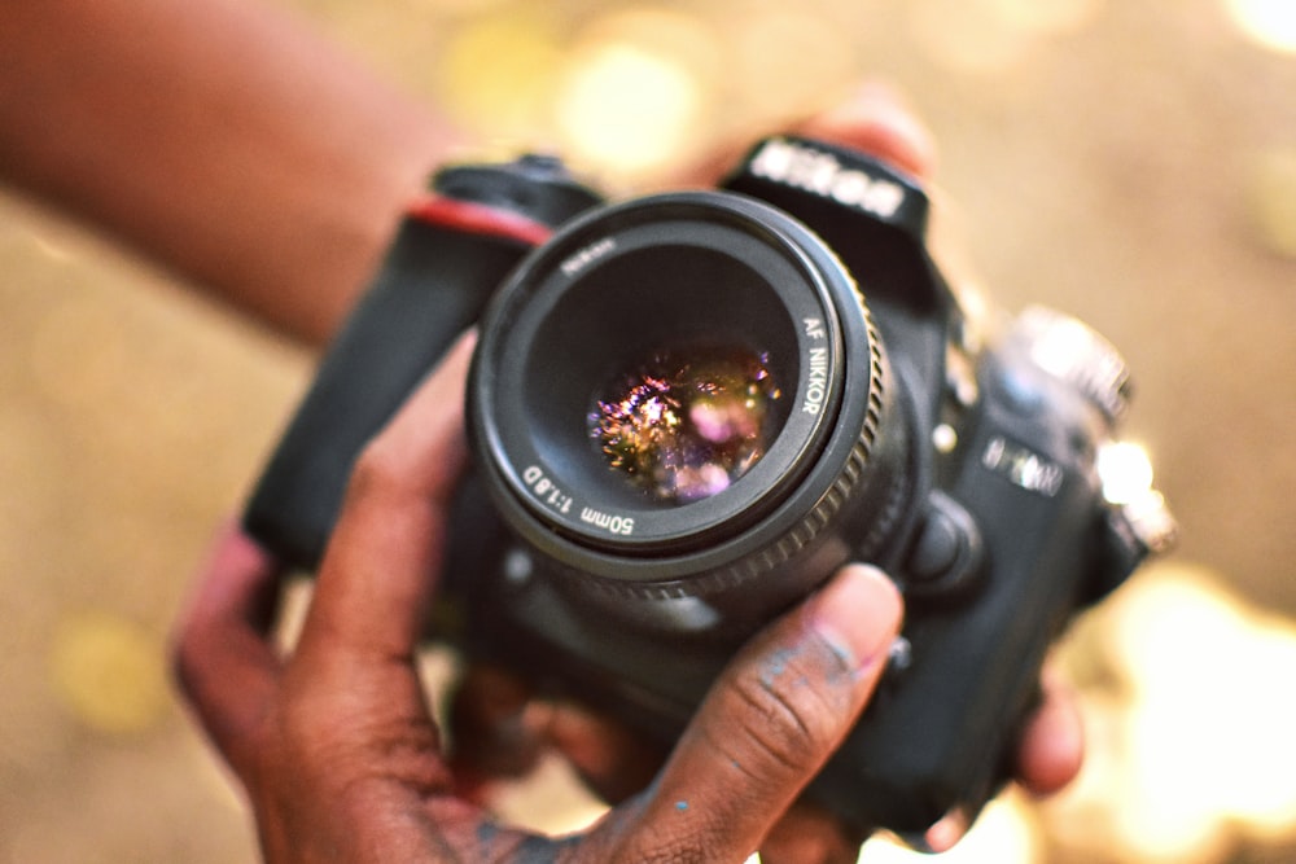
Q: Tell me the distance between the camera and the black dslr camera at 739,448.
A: The distance from the camera to the black dslr camera at 739,448 is 259 mm.
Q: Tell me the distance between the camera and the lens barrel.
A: The distance from the camera to the lens barrel is 270 mm.
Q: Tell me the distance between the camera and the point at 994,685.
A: The distance from the camera to the point at 994,685 is 276 mm.
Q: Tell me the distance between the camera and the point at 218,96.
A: The distance from the camera to the point at 218,96 is 396 mm.
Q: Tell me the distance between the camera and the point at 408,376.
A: The distance from the camera to the point at 408,376 is 296 mm.
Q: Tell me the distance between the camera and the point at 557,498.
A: The distance from the camera to the point at 557,498 is 250 mm.
